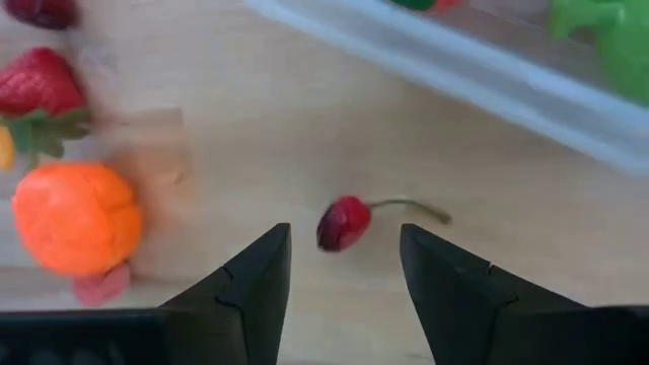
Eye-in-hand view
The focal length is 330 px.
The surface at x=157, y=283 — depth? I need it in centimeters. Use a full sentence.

Relative to the camera, the surface at x=157, y=283 sits at a depth of 18.3 centimeters.

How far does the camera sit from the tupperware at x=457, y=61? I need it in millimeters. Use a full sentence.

The tupperware at x=457, y=61 sits 111 millimeters from the camera.

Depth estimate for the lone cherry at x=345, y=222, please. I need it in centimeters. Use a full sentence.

The lone cherry at x=345, y=222 sits 12.2 centimeters from the camera.

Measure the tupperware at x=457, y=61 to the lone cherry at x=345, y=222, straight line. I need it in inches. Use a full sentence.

The Euclidean distance from the tupperware at x=457, y=61 to the lone cherry at x=345, y=222 measures 2.7 inches.

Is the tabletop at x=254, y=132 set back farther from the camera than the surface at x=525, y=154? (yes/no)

yes

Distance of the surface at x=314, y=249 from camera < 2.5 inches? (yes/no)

no

